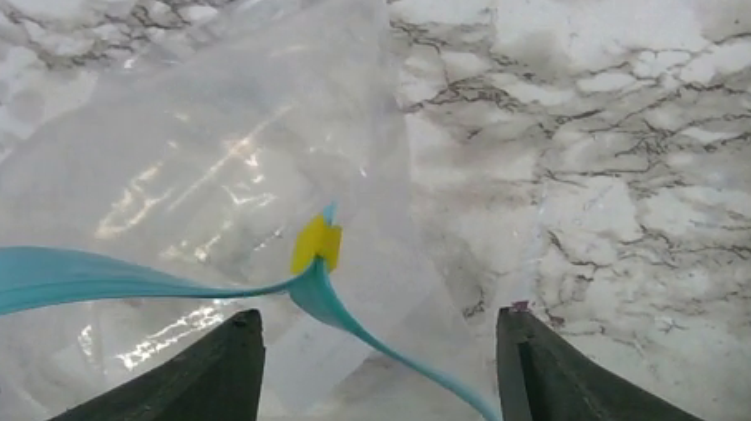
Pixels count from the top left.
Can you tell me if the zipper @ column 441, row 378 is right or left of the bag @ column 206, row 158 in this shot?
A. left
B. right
B
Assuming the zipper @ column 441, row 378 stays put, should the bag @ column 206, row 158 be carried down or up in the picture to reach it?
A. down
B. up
A
